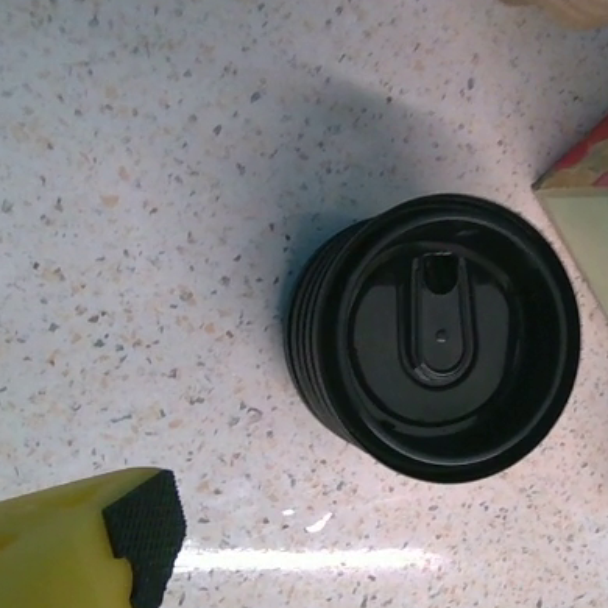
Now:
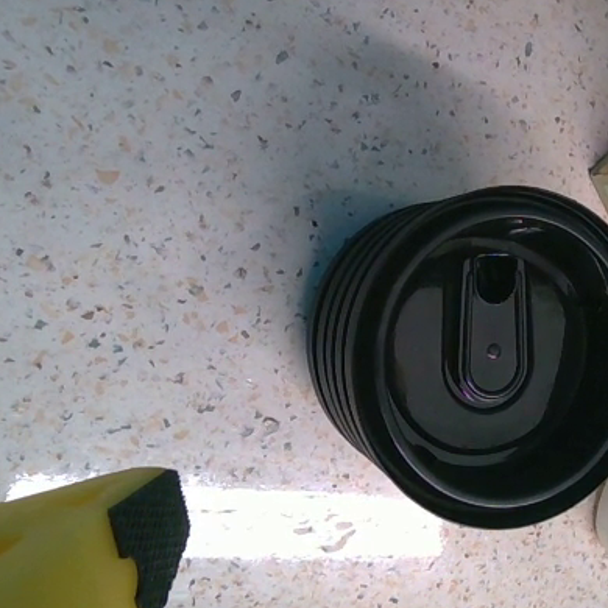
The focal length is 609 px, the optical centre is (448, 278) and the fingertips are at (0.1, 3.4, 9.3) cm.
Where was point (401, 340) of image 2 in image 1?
[360, 330]
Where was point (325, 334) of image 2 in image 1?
[297, 330]
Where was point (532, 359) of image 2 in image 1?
[477, 342]
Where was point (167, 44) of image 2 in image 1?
[158, 89]
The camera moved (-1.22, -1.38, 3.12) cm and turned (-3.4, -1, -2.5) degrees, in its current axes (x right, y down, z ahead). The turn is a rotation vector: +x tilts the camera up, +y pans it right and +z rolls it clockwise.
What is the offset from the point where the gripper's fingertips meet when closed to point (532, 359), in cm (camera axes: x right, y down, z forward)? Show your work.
Same point in image 1: (477, 342)
Lens distortion: small
Without the rotation = (477, 342) rotated by (3.4, 1, 2.5) degrees = (485, 307)
Disparity in y = 307 - 359 = -52 px
Pixels from centre = 307 - 278 = 29 px
Depth = (focal length * move down - pixels from centre * move ahead) / disparity = (609 * (-1.38) - 29 * 3.12) / (-52) = (-840.42 - 90.48) / (-52) = -930.9 / (-52) = 17.9 cm
Right of the camera = (x - centre x) * depth / focal length = (532 - 448) * 17.9 / 609 = 2.5 cm
Down from the camera = (y - centre y) * depth / focal length = (359 - 278) * 17.9 / 609 = 2.4 cm
Offset = (right, down, depth) - fingertips = (2.5, 2.4, 17.9) - (0.1, 3.4, 9.3) = (2.4, -1.0, 8.6) cm
Between the fingers? no
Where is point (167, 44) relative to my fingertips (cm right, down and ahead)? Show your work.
Same point in image 1: (158, 89)
Lens distortion: small
Without the rotation = (158, 89) rotated by (3.4, 1, 2.5) degrees = (174, 38)
Disparity in x = 174 - 167 = 7 px, too small to triangulate
Depth by eye ≈ 17.1 cm
Right of the camera = (x - centre x) * depth / focal length = (167 - 448) * 17.1 / 609 = -7.9 cm
Down from the camera = (y - centre y) * depth / focal length = (44 - 278) * 17.1 / 609 = -6.6 cm
Offset = (right, down, depth) - fingertips = (-7.9, -6.6, 17.1) - (0.1, 3.4, 9.3) = (-8.0, -10.0, 7.8) cm
Between the fingers? no
